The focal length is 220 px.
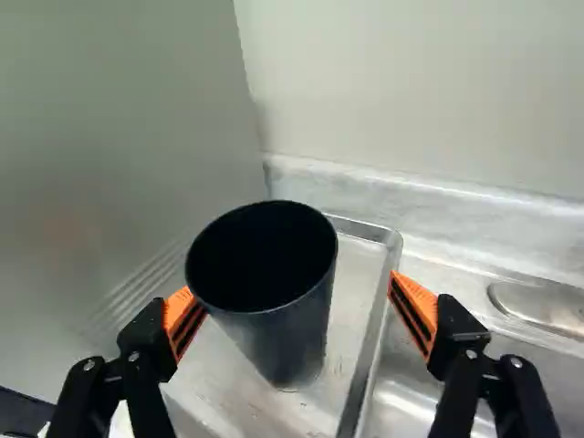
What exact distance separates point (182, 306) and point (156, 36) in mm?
216

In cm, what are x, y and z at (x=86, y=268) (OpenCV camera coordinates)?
(-17.1, 3.3, 17.3)

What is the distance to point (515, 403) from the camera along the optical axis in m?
0.085

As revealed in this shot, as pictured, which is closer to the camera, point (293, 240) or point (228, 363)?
point (293, 240)

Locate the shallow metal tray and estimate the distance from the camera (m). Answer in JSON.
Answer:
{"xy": [356, 274], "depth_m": 0.311}

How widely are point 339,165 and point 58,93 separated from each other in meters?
0.323

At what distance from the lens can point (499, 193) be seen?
0.938 feet

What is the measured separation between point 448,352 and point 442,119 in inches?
11.13

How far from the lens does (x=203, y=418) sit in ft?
0.653

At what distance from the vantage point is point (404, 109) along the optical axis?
28.7 centimetres

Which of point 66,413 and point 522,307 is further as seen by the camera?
point 522,307

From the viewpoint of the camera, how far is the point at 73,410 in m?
0.082

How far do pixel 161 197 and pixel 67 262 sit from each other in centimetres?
8.7

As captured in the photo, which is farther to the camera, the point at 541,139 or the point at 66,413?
the point at 541,139

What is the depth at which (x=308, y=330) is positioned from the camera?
0.126 metres

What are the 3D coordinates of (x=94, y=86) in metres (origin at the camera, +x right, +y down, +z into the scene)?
(-0.145, -0.100, 0.150)

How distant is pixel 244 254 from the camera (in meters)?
0.170

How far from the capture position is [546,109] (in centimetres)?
22.8
